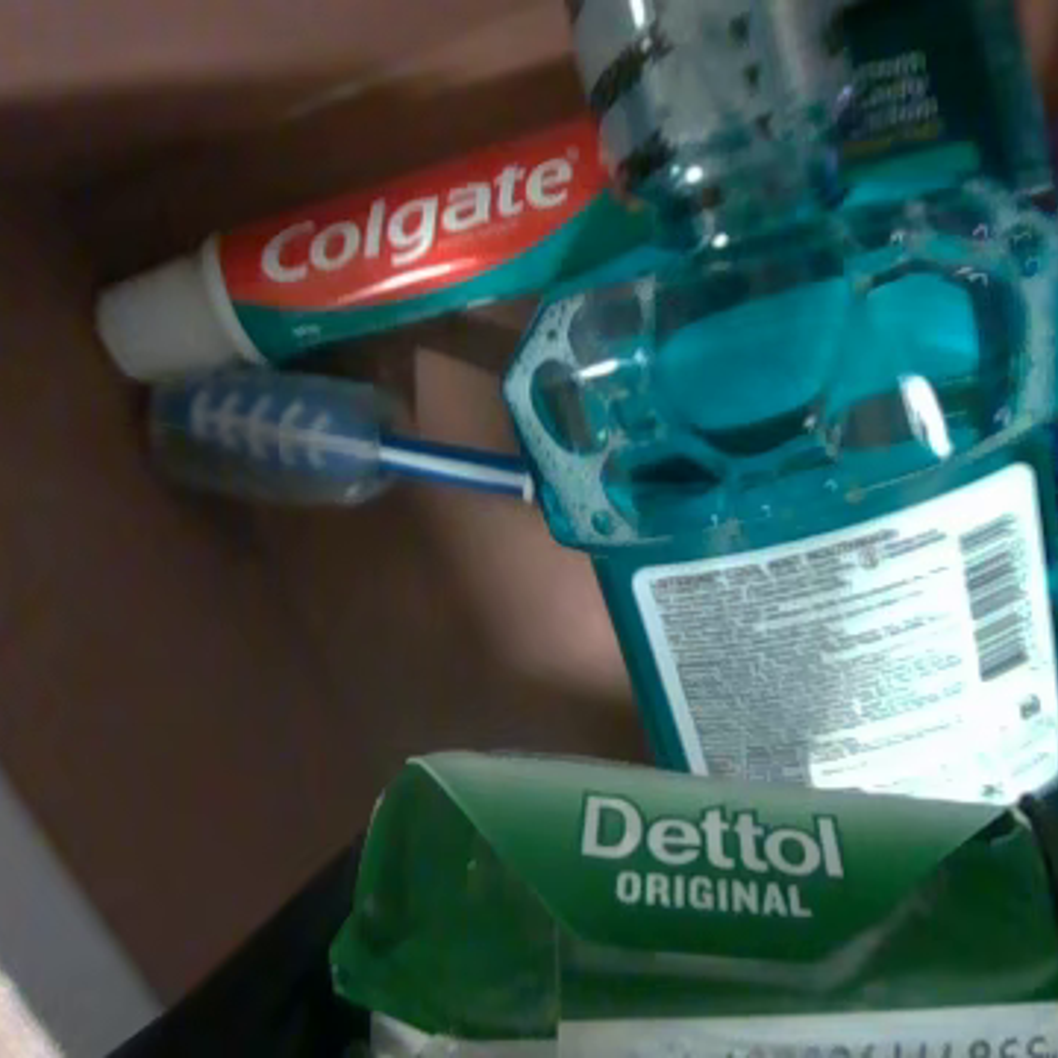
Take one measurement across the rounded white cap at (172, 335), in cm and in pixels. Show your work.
Actual size ≈ 1.6 cm
Opposite edges: (147, 274), (188, 372)
Apparent size = √((188 − 147)² + (372 − 274)²) = 106 px
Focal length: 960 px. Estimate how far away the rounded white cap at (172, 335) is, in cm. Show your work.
Depth = focal length × actual size / apparent size = 960 × 1.6 / 106 = 14.5 cm
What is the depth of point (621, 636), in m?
0.14
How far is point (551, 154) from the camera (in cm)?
13.7
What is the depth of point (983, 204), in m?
0.12
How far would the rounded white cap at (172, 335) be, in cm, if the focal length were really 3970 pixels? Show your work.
Depth = focal length × actual size / apparent size = 3970 × 1.6 / 106 = 59.9 cm
